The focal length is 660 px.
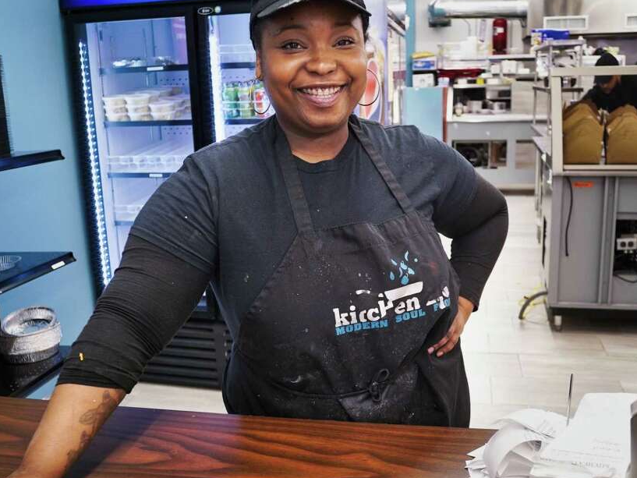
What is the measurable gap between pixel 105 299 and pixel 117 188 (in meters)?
3.24

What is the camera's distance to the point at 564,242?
4269 millimetres

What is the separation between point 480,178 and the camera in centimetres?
186

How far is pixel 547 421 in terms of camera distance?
111 cm

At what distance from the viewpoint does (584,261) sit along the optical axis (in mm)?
4279

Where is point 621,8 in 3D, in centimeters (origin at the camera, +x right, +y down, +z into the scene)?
(497, -378, 1070)

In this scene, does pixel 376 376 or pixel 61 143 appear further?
pixel 61 143

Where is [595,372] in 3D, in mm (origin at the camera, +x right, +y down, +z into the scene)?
(1594, 768, 3737)

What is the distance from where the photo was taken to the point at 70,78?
3.89 meters

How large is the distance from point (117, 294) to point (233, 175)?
1.22 feet

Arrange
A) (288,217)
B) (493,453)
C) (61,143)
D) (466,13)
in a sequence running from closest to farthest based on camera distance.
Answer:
(493,453) → (288,217) → (61,143) → (466,13)

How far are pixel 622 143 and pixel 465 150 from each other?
595cm

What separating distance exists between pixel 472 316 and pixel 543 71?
302 centimetres

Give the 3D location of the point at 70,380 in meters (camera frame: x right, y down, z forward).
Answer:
(-0.43, 0.25, 1.17)

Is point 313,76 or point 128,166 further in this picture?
point 128,166

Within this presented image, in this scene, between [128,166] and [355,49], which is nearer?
[355,49]

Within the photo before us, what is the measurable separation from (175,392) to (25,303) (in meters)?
0.93

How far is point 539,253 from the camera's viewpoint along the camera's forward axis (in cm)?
612

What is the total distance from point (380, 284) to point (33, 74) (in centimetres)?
287

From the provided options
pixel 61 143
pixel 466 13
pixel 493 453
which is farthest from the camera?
pixel 466 13

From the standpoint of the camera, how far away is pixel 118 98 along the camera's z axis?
13.0 ft

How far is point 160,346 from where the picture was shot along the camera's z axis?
4.32 ft

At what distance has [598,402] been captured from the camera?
1.15 m
